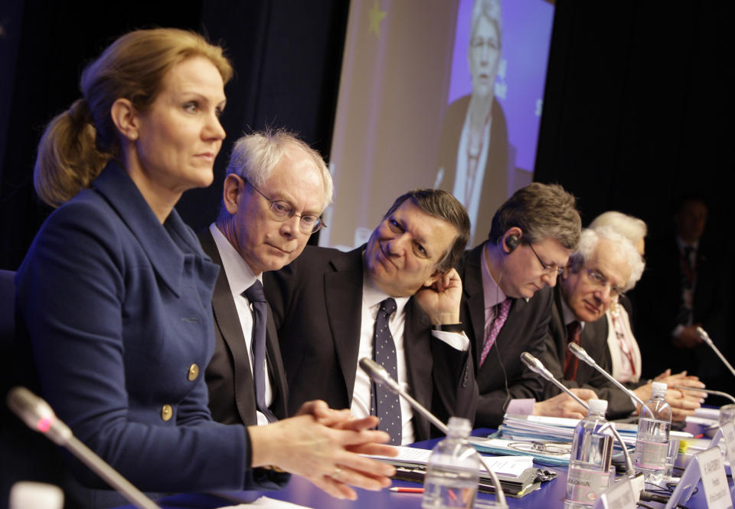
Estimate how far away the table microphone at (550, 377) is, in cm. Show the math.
Edges: (522, 352), (635, 474)
Real span parallel to the image plane ≈ 28.3 cm
Apparent span = √((635 − 522)² + (474 − 352)²) = 166 px
Focal length ≈ 2150 px
Distance from the camera = focal length × real span / apparent span = 2150 × 28.3 / 166 = 366.5 cm
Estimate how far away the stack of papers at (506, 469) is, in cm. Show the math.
Edges: (377, 459), (553, 473)
Real span parallel to the image plane ≈ 28.8 cm
Apparent span = √((553 − 377)² + (473 − 459)²) = 177 px
Distance from the camera = focal length × real span / apparent span = 2150 × 28.8 / 177 = 349.8 cm
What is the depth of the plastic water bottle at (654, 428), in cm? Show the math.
Edges: (658, 382), (648, 482)
Real span parallel to the image plane ≈ 18.0 cm
Apparent span = √((658 − 648)² + (482 − 382)²) = 100 px
Distance from the camera = focal length × real span / apparent span = 2150 × 18.0 / 100 = 387.0 cm
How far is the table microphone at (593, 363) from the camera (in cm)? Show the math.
Edges: (568, 343), (653, 416)
Real span parallel to the image plane ≈ 19.8 cm
Apparent span = √((653 − 568)² + (416 − 343)²) = 112 px
Distance from the camera = focal length × real span / apparent span = 2150 × 19.8 / 112 = 380.1 cm
